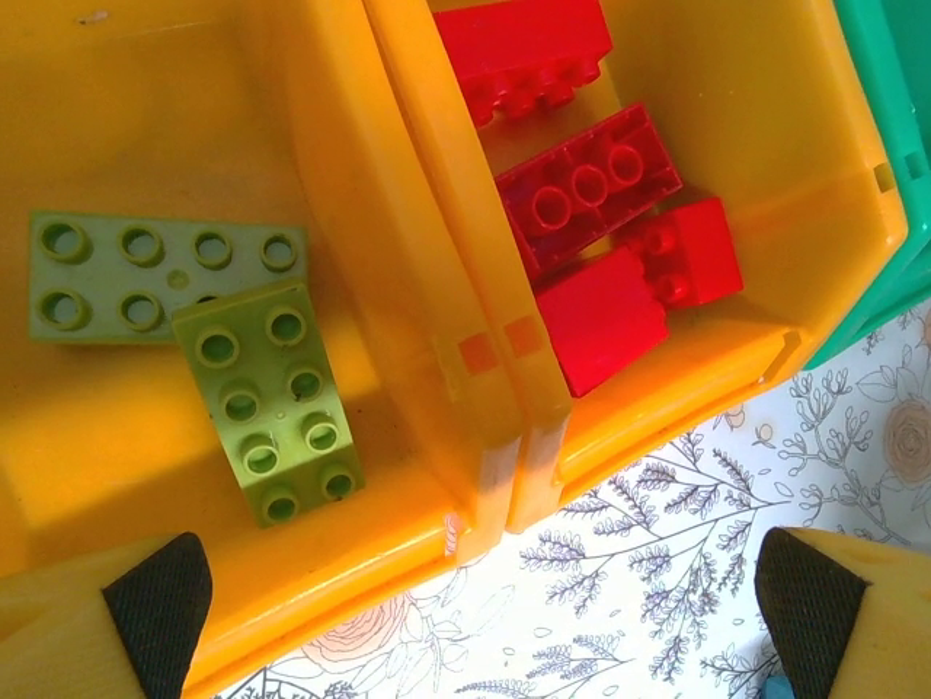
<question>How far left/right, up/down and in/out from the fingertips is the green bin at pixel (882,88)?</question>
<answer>right: 105mm / up: 69mm / forward: 91mm</answer>
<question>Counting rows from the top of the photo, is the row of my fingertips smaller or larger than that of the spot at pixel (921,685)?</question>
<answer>smaller</answer>
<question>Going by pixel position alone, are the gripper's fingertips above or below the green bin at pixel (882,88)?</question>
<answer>below</answer>
